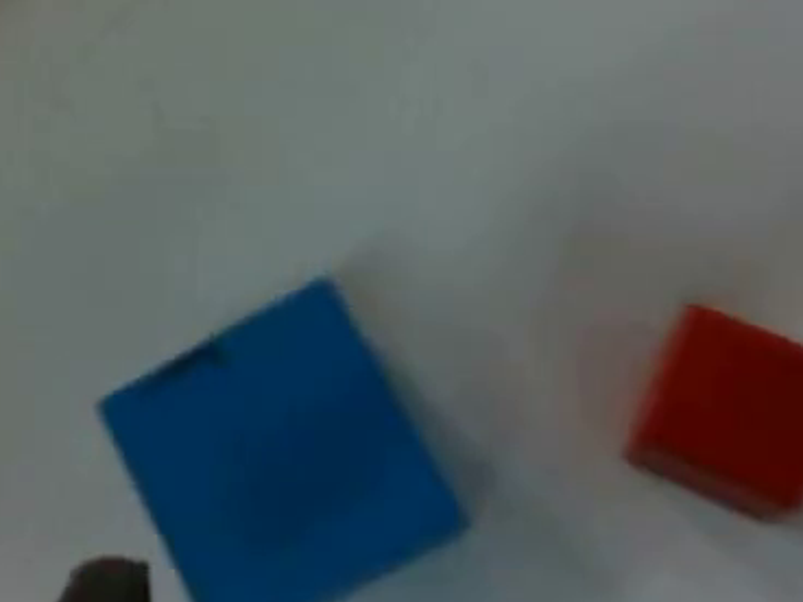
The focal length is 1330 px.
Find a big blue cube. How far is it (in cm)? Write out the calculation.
Location: (280, 459)
Edge pixels: (214, 341), (348, 593)
Span in the image = √((348 - 214)² + (593 - 341)²) = 285 px
Actual span ≈ 5.1 cm
Distance from the camera = focal length · actual span / span in the image = 1330 · 5.1 / 285 = 23.8 cm
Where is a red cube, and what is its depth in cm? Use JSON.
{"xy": [736, 406], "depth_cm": 23.7}
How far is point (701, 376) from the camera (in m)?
0.240
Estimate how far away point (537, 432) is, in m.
0.277
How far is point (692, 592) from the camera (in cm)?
26.4
